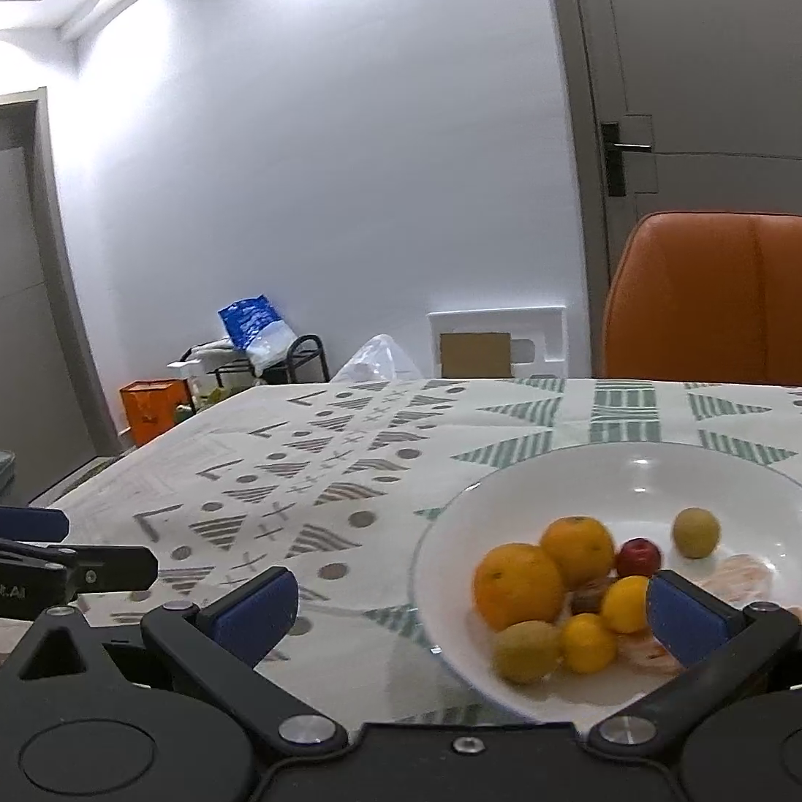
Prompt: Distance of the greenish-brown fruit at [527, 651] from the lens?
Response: About 20.0 centimetres from the camera.

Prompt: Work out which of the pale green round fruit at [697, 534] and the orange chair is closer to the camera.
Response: That would be the pale green round fruit.

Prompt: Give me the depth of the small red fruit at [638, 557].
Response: The depth is 24.7 centimetres.

